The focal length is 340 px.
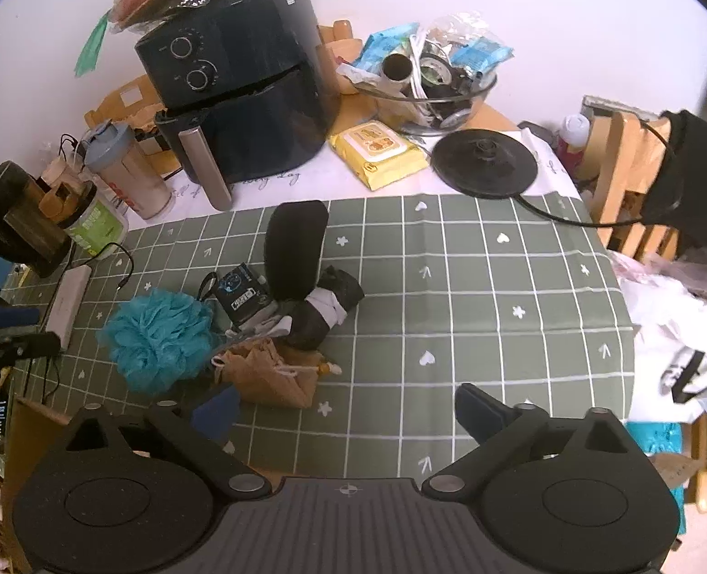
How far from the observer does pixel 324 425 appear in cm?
30.0

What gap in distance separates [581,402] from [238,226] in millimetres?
472

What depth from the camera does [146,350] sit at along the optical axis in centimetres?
27.3

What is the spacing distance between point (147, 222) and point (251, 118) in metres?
0.28

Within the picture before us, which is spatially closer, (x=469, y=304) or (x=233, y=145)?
(x=469, y=304)

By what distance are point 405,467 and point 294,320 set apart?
6.64 inches

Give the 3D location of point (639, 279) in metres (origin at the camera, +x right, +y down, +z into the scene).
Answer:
(0.392, -0.016, 0.346)

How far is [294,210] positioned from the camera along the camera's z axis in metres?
0.36

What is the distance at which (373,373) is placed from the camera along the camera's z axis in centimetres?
31.7

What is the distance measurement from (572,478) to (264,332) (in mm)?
293

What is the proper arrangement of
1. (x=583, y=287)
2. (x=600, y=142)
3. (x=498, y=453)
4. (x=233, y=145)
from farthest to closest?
(x=600, y=142) → (x=233, y=145) → (x=583, y=287) → (x=498, y=453)

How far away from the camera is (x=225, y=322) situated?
375 mm

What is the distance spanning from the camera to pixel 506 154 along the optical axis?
0.42 metres

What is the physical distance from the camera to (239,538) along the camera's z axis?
3.8 centimetres

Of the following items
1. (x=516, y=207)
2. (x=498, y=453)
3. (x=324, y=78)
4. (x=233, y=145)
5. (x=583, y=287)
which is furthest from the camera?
(x=324, y=78)

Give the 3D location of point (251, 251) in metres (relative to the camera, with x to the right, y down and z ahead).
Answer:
(-0.132, -0.047, 0.428)

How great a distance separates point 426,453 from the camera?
0.27 m

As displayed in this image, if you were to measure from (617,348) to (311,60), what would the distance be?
539mm

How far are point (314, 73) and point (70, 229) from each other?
463mm

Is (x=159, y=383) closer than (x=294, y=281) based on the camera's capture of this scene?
Yes

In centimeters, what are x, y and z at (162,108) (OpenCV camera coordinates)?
(-46.3, -44.6, 65.9)

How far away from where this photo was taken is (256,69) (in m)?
0.37

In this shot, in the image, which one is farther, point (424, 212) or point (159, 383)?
point (424, 212)
